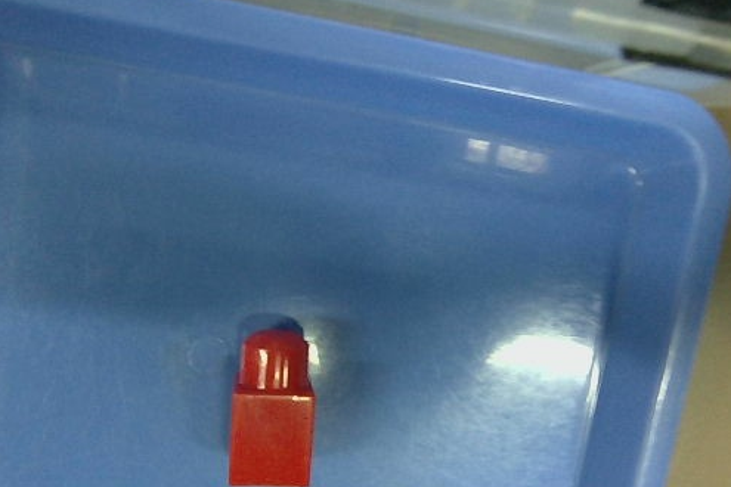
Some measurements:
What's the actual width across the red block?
3 cm
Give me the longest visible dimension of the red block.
6 cm
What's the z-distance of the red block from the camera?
25 cm
